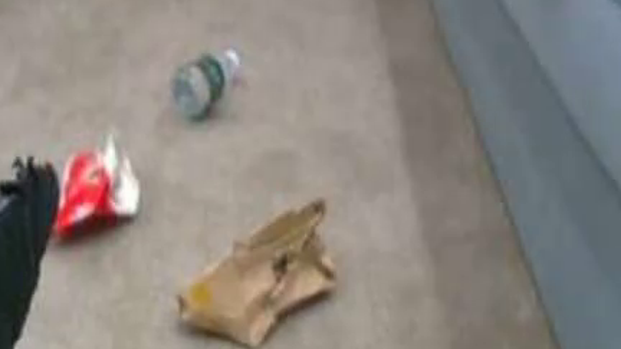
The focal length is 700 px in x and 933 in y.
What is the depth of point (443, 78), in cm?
128.0
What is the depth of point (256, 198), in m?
0.929
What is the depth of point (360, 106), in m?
1.161
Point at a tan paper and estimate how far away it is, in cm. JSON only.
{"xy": [275, 272], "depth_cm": 75.8}
